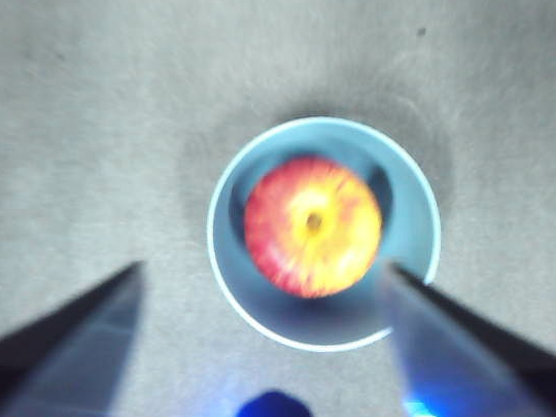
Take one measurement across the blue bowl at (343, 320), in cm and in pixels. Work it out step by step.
True size ≈ 12.3 cm
Edges: (248, 323), (394, 142)
Size in pixels = √((394 - 248)² + (323 - 142)²) = 233 px
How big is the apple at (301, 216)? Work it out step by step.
True size ≈ 7.1 cm
Edges: (262, 177), (361, 276)
Size in pixels = √((361 - 262)² + (276 - 177)²) = 140 px
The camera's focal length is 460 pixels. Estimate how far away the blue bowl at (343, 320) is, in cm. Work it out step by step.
Depth = focal length · true size / size in pixels = 460 · 12.3 / 233 = 24.3 cm
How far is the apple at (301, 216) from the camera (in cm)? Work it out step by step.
Depth = focal length · true size / size in pixels = 460 · 7.1 / 140 = 23.3 cm
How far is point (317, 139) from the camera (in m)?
0.271
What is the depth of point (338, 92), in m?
0.303
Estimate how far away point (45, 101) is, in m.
0.337
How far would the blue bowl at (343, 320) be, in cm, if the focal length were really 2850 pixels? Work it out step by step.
Depth = focal length · true size / size in pixels = 2850 · 12.3 / 233 = 150.5 cm
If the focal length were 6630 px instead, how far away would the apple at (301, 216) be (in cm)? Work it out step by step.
Depth = focal length · true size / size in pixels = 6630 · 7.1 / 140 = 336.2 cm
